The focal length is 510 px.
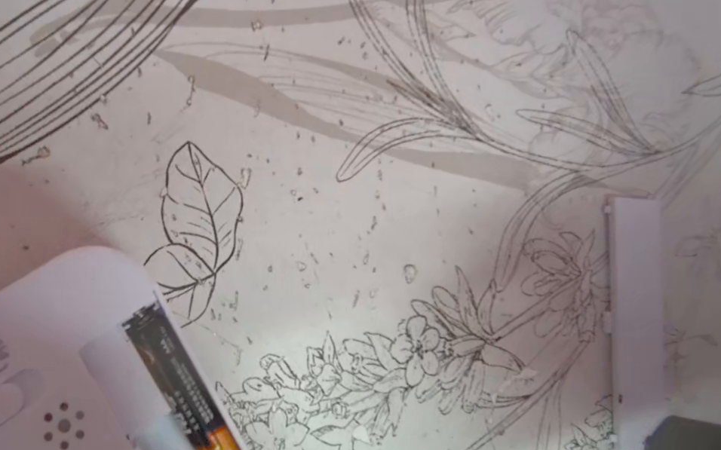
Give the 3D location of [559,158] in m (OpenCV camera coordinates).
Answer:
(0.074, -0.024, 0.243)

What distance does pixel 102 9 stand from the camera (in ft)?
0.509

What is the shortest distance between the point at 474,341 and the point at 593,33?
5.25 inches

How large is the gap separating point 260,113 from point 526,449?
159mm

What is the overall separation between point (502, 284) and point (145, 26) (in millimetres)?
162

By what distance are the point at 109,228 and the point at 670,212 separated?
0.236 meters

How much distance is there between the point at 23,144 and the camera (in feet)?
0.455

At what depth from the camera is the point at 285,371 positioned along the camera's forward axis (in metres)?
0.176

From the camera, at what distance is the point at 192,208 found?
0.165 meters

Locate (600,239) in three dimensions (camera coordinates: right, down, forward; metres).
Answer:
(0.092, 0.006, 0.249)

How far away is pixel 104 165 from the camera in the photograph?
15.1cm

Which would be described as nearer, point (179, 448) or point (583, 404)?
point (179, 448)

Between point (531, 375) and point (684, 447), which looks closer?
point (684, 447)

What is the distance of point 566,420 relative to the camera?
23.3 cm

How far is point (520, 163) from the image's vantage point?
23.3 cm

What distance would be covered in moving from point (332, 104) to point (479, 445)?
0.436 ft

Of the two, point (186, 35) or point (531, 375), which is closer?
point (186, 35)

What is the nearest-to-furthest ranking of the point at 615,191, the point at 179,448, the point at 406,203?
1. the point at 179,448
2. the point at 406,203
3. the point at 615,191

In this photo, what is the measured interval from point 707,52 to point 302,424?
240 millimetres

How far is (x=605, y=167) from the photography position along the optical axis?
254 millimetres

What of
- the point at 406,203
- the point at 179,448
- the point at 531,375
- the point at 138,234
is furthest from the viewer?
the point at 531,375

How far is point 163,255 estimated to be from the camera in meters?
0.158

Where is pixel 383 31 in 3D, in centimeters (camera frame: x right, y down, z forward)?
(0.5, -6.8, 20.7)
